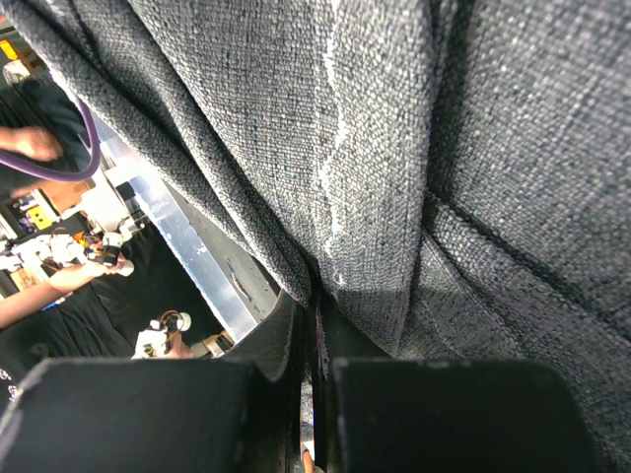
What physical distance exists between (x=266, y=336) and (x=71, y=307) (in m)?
1.089

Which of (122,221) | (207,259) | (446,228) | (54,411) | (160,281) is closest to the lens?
(54,411)

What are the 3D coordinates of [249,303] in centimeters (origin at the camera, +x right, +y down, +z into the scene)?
(-5.4, 5.6, 32.9)

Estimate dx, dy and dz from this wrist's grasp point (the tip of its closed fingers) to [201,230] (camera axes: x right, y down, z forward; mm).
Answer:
(-91, -27, 170)

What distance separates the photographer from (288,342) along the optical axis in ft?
0.286

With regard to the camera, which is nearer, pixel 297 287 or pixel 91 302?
pixel 297 287

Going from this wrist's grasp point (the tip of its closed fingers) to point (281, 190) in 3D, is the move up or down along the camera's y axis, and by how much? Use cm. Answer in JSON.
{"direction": "up", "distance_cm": 3.4}

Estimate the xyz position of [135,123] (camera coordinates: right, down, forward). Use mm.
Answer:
(-48, -31, 104)

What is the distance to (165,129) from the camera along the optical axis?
0.109m

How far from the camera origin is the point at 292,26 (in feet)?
0.262

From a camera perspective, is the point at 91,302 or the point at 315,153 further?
the point at 91,302

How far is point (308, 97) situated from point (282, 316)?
0.185ft

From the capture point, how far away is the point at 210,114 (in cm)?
9.5

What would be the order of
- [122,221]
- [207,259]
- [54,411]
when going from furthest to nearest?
[122,221]
[207,259]
[54,411]

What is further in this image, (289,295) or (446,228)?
(289,295)

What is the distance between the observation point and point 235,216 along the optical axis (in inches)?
4.51

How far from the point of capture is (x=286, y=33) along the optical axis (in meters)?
0.081

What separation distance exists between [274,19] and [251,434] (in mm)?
78

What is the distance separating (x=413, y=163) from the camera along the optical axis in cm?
7.8

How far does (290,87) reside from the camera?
88 millimetres

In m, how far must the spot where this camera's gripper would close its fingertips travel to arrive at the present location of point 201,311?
1.022

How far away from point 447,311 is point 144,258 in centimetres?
105.4

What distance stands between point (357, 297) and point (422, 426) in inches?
3.47

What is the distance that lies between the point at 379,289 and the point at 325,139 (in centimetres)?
4.6

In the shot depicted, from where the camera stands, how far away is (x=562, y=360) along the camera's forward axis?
0.083 meters

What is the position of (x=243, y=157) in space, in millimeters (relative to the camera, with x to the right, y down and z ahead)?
(-19, -21, 101)

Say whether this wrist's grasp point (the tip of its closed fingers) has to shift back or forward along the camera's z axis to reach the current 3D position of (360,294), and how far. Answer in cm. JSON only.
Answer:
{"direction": "back", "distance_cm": 3.2}
